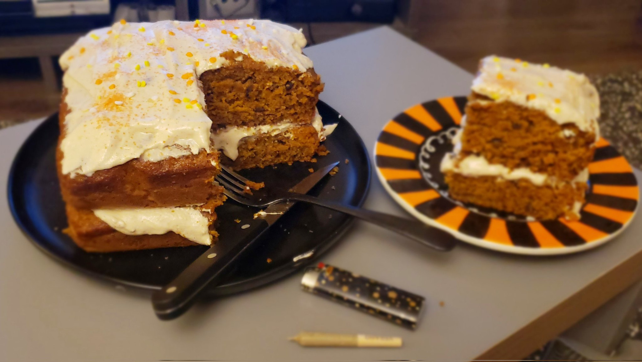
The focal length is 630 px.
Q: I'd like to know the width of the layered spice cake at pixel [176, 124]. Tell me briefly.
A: It measures about 8.5 inches.
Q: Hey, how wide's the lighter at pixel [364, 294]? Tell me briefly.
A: 0.9 inches, roughly.
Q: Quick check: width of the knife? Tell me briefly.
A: Around 0.7 inches, I'd say.
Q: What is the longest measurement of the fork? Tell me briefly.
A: Best guess, 6.9 inches.
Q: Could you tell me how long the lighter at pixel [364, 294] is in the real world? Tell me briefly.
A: Probably 3.3 inches.
